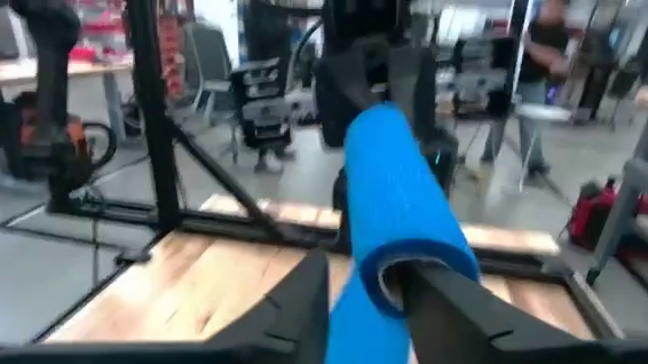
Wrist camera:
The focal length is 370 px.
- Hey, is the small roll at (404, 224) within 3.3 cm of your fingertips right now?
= yes
